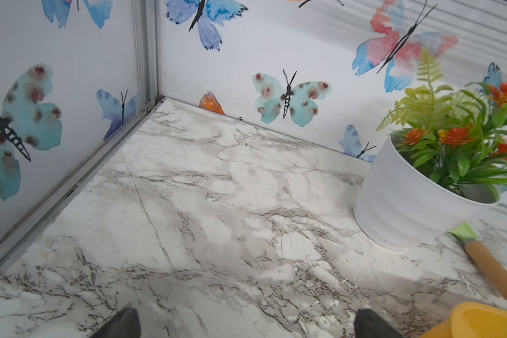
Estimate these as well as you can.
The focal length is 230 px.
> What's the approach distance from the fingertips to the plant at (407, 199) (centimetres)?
16.4 cm
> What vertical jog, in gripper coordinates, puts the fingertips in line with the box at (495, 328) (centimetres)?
Down: 12.6 cm
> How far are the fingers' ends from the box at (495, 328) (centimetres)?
28.8 cm
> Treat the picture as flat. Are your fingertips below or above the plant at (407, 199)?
Below
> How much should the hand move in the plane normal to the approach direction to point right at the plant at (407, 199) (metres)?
Right: 0.186 m; down: 0.038 m
